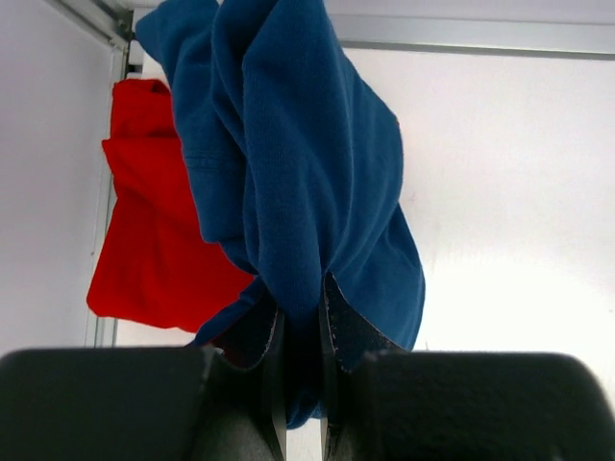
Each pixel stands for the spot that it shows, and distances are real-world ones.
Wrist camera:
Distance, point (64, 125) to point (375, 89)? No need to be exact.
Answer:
I get 0.26 m.
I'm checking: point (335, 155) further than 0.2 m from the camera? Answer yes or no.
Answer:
No
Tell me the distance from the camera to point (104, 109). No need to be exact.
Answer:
0.36 m or so.
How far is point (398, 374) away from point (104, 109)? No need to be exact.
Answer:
Best guess: 0.40 m.
